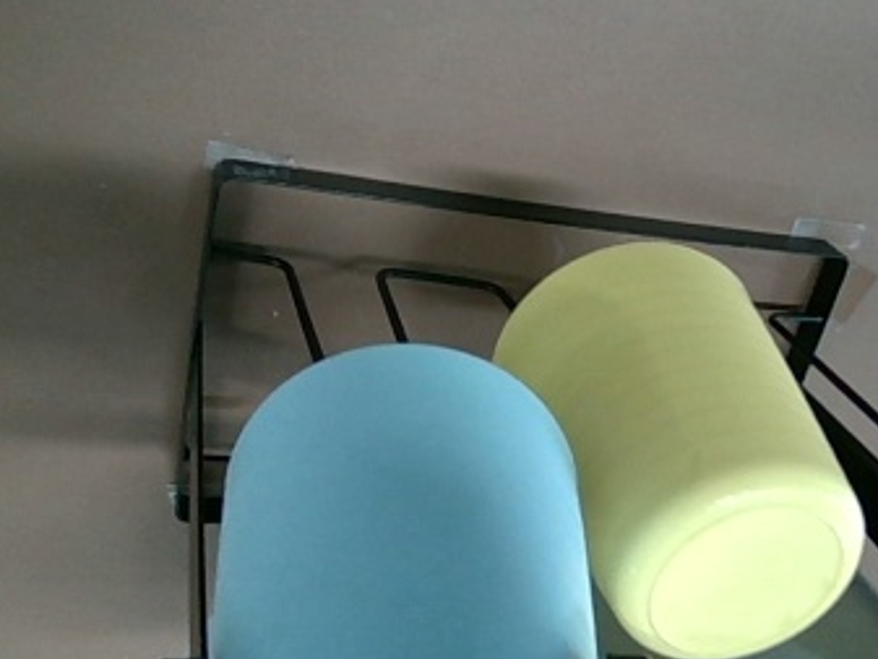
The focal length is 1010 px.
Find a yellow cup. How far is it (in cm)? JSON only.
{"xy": [725, 527], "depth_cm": 20.4}
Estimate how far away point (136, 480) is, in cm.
35.8
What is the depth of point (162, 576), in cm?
38.1
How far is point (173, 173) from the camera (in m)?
0.309
